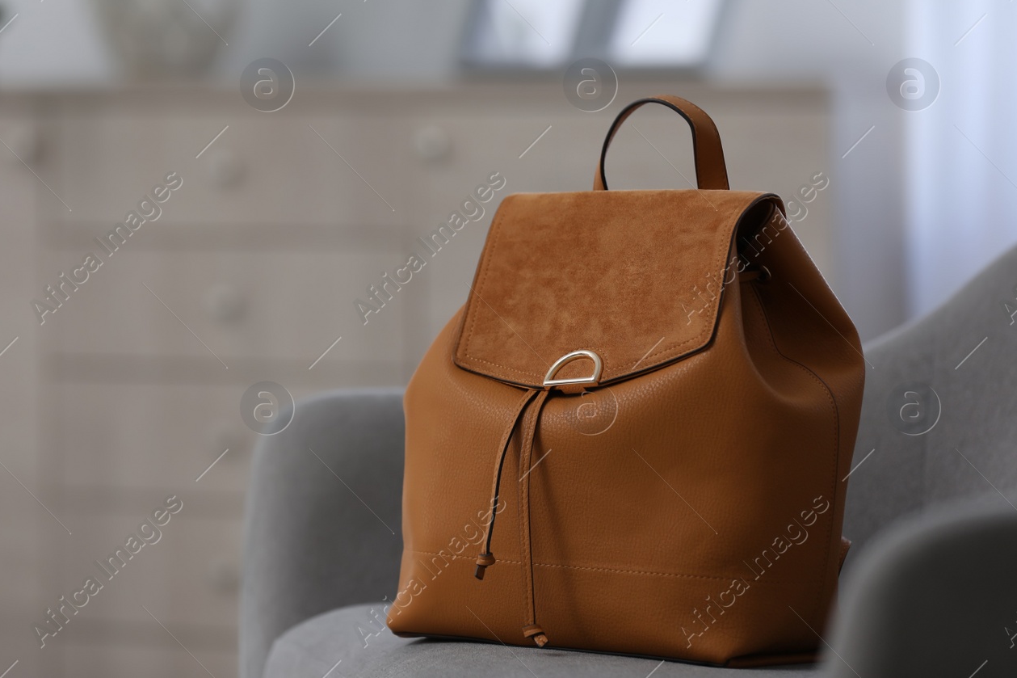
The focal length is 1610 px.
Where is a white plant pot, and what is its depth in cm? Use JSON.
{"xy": [164, 18], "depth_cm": 190.6}
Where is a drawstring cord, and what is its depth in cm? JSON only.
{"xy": [523, 505], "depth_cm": 98.5}
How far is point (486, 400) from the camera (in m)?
1.018
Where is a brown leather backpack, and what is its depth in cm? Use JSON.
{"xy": [632, 430], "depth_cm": 96.6}
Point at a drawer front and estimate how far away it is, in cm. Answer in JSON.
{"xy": [225, 306], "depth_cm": 176.8}
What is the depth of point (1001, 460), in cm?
112.9
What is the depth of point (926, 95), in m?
1.880
